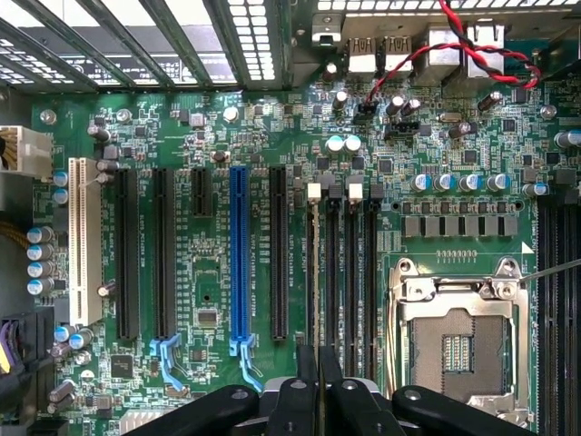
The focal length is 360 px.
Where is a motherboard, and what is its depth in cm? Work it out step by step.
Position in the image: (234, 229)
Opposite edges: (37, 259), (535, 253)
Size in the image = sqrt((535 - 37)^2 + (259 - 253)^2) = 498 px
Real size ≈ 26.9 cm
Distance = focal length * real size / size in the image = 360 * 26.9 / 498 = 19.4 cm
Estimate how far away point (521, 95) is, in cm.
19.3
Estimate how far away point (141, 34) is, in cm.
19.7
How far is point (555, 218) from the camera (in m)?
0.19
